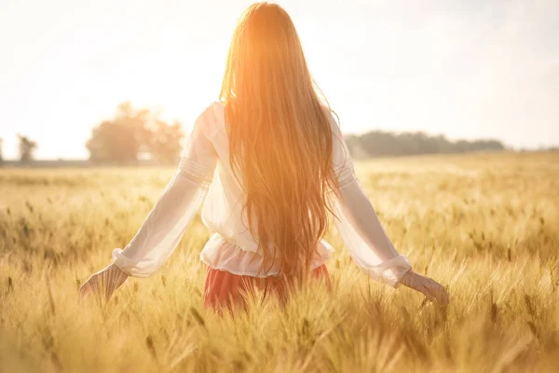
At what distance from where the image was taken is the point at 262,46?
1660 millimetres

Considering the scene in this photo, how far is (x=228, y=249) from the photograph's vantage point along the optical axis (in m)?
1.76

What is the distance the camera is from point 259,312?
1281mm

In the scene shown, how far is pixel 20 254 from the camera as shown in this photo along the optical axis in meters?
2.41

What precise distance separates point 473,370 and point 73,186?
8452 mm

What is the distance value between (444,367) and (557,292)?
2.36ft

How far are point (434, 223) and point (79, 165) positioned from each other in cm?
4803

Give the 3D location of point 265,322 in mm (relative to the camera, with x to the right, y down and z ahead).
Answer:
(-37, 368, 1219)

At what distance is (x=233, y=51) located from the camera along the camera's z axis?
5.60 ft

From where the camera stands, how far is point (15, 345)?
1040 mm

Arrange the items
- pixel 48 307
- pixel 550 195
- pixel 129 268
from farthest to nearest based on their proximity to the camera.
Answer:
pixel 550 195 → pixel 129 268 → pixel 48 307

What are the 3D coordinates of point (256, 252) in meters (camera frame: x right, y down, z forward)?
(-0.08, 0.24, 1.64)

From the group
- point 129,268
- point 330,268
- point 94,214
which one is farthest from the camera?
point 94,214

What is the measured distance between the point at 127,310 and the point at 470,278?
1.24 meters

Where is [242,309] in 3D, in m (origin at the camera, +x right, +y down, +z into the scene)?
(-0.11, 0.36, 1.32)

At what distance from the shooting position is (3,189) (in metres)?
6.38

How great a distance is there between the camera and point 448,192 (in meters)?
6.51

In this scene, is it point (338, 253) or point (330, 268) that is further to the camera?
point (338, 253)

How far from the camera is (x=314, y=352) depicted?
43.4 inches

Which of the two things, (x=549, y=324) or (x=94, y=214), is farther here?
(x=94, y=214)

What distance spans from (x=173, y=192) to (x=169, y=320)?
18.2 inches

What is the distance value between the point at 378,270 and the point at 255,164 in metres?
0.60

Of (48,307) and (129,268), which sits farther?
(129,268)
